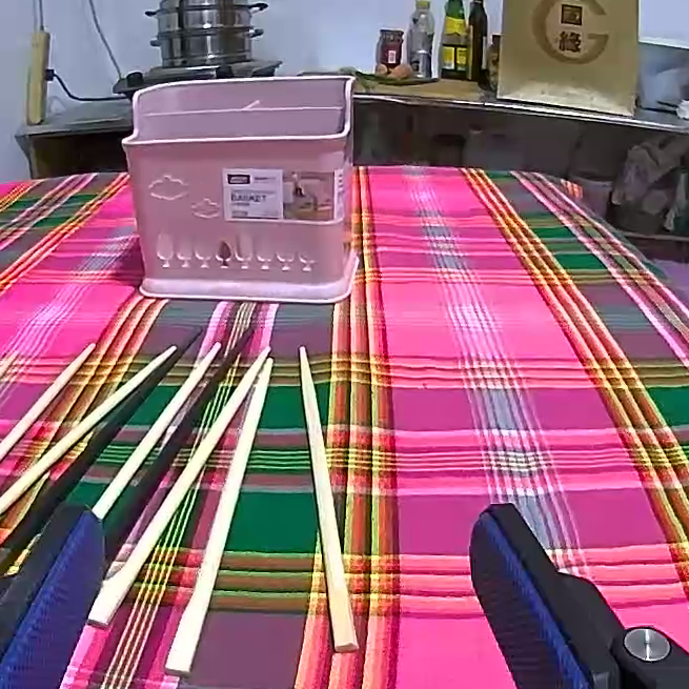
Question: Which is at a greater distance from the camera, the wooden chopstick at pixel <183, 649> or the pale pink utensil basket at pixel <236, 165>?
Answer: The pale pink utensil basket is the more distant one.

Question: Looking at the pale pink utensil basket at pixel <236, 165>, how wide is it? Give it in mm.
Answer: Looks like 143 mm.

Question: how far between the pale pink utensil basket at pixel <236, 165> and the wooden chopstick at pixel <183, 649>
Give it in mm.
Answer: That's roughly 290 mm.

